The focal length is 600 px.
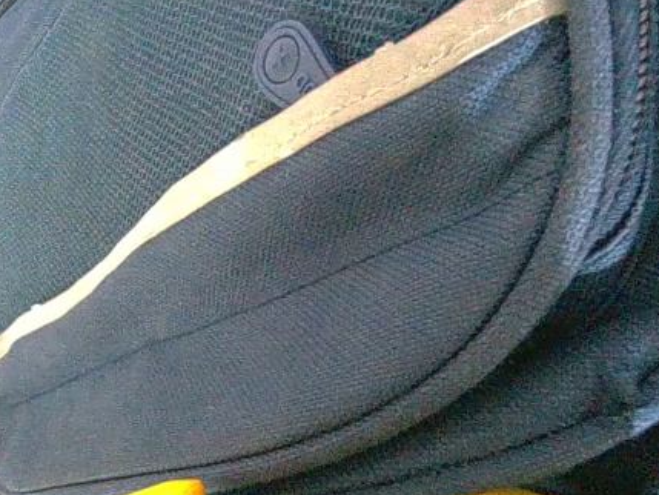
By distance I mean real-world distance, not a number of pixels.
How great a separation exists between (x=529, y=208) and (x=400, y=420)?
0.03m

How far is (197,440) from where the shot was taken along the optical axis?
0.10 meters

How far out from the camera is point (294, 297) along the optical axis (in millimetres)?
91

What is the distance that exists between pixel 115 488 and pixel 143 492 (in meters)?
0.04

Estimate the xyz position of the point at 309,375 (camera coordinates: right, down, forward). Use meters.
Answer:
(-0.003, 0.019, 0.090)

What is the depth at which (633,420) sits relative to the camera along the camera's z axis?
6.8 centimetres

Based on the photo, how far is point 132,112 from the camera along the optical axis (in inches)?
4.82

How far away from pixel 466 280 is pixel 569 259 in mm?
12

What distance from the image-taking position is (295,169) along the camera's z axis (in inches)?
3.42

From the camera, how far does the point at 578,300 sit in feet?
0.23

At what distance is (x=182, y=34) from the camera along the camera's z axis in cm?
11.2

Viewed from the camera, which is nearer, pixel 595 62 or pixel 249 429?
pixel 595 62

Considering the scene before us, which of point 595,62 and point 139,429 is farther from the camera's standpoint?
point 139,429

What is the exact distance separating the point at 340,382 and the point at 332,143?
0.03 m

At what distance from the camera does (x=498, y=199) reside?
2.81 inches

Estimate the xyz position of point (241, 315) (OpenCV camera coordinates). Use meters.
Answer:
(-0.014, 0.011, 0.098)

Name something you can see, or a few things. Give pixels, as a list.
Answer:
- mesh pocket (284, 265)
